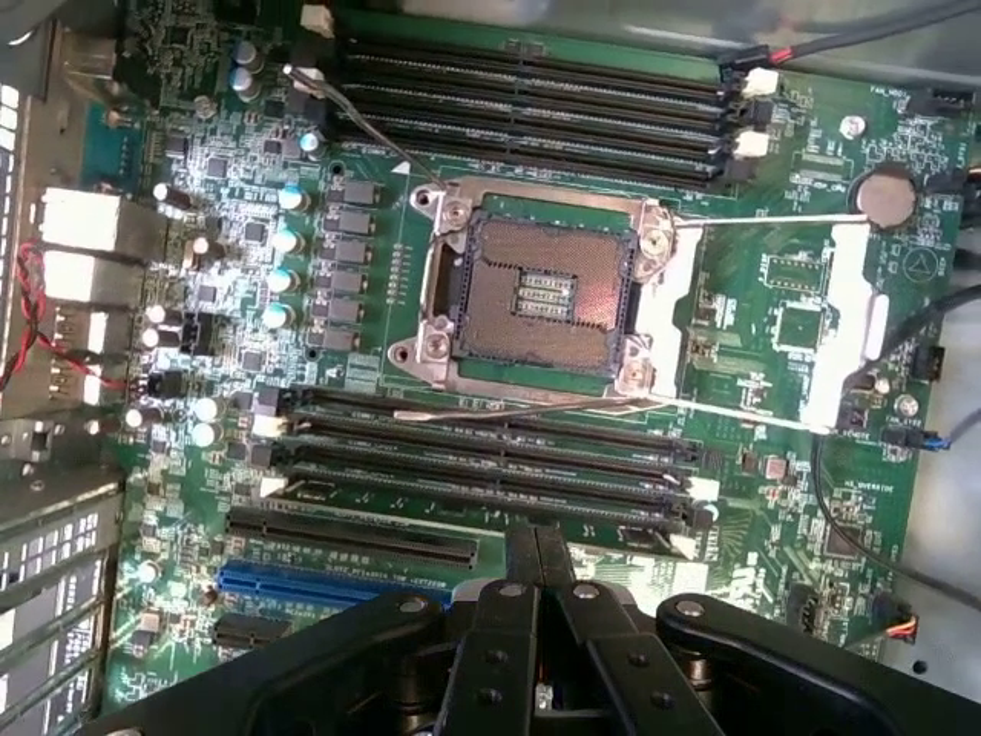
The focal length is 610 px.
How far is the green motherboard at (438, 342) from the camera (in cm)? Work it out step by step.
Actual size ~ 23.7 cm
Opposite edges: (142, 354), (886, 325)
Size in the image = sqrt((886 - 142)**2 + (354 - 325)**2) = 745 px
Depth = focal length * actual size / size in the image = 610 * 23.7 / 745 = 19.4 cm
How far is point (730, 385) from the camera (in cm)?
21.5
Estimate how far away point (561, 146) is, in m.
0.21
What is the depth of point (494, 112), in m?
0.21
